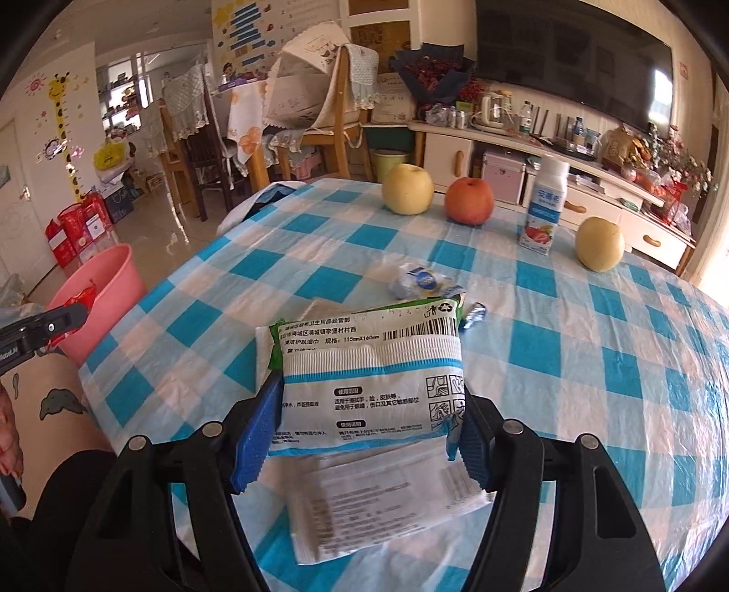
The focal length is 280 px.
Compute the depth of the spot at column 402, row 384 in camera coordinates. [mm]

97 mm

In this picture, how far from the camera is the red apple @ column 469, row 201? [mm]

364 mm

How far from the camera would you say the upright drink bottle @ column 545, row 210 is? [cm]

30.2 cm

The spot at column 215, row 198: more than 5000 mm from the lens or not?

no

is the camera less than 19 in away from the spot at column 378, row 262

yes

